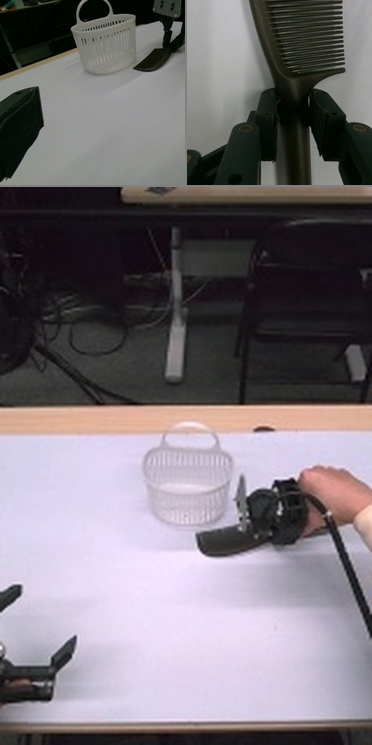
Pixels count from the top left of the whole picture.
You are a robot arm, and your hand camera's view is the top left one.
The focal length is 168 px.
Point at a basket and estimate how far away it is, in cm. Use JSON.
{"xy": [106, 42], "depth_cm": 31.4}
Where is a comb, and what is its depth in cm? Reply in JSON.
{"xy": [152, 61], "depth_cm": 36.5}
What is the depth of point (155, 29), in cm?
59.0
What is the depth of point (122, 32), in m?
0.316
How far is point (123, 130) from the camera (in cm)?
21.9
